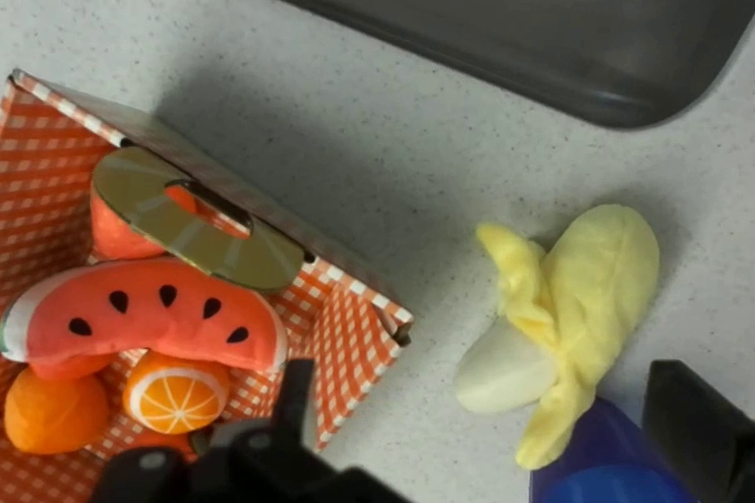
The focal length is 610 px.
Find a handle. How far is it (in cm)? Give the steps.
Location: (259, 261)
Endpoints: (98, 163), (290, 283)
Apparent size = √((290 - 98)² + (283 - 163)²) = 226 px
Physical size ≈ 7.6 cm
Depth = focal length × physical size / apparent size = 610 × 7.6 / 226 = 20.5 cm
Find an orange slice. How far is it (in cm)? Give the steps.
Location: (177, 390)
Endpoints: (126, 386), (225, 404)
Apparent size = √((225 - 126)² + (404 - 386)²) = 101 px
Physical size ≈ 5.4 cm
Depth = focal length × physical size / apparent size = 610 × 5.4 / 101 = 32.6 cm
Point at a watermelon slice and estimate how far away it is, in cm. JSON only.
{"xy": [110, 307], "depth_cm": 28.9}
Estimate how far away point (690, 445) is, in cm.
13.8
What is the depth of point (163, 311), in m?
0.299
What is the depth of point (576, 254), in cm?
27.2
